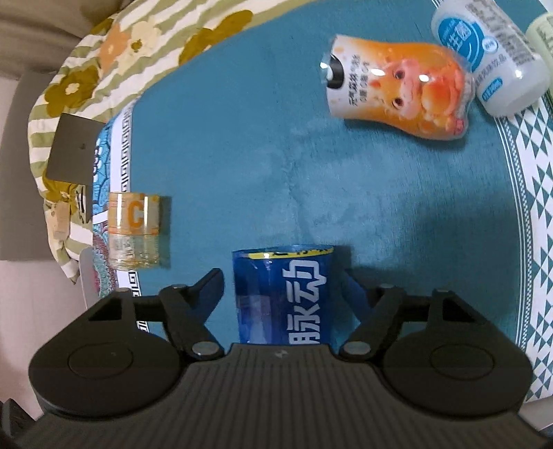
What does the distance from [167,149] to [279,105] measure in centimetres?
14.5

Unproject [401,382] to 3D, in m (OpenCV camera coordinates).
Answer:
(0.026, 0.036, 0.041)

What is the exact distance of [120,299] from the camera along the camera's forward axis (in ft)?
0.255

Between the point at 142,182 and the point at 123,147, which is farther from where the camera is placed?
the point at 123,147

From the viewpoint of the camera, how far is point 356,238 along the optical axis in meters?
0.175

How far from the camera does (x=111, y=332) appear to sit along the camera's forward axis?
2.14 inches

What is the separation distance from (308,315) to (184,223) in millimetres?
178

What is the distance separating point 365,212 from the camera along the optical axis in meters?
0.173

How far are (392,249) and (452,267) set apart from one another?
4.6cm

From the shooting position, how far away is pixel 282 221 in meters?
0.202

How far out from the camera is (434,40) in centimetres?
14.5

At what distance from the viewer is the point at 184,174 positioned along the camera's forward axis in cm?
25.4

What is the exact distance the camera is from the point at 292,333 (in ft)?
0.388

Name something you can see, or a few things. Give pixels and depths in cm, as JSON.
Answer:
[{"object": "orange bottle", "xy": [401, 92], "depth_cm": 11.4}, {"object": "blue label", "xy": [462, 45], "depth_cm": 10.0}]

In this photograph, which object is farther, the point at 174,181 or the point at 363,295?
the point at 174,181

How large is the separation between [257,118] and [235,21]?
459mm

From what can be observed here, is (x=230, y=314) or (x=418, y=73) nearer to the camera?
(x=418, y=73)

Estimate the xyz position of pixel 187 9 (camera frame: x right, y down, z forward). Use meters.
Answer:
(-0.284, -0.619, 0.570)
